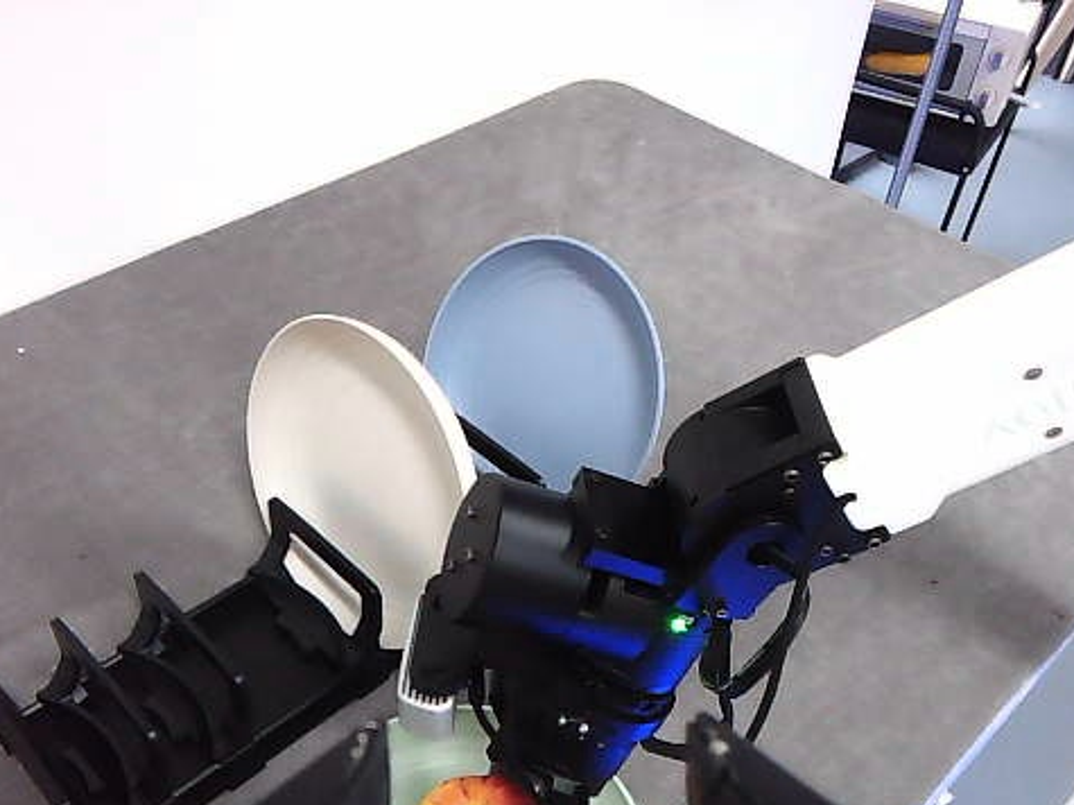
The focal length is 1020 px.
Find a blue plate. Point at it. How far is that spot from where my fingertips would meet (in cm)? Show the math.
Where the fingertips would meet: at (538, 752), depth ~ 13.3 cm
Blue plate: at (546, 356), depth ~ 68.9 cm
Forward = object depth - fingertip depth = 68.9 - 13.3 = 55.6 cm
Right of the fingertips ~ 0.4 cm
Down from the fingertips ~ -15.4 cm
Distance = sqrt(forward**2 + right**2 + down**2) = sqrt(55.6**2 + 0.4**2 + (-15.4)**2) = 57.7 cm
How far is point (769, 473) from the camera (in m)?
0.355
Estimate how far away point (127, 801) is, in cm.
54.6
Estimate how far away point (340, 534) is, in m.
0.644
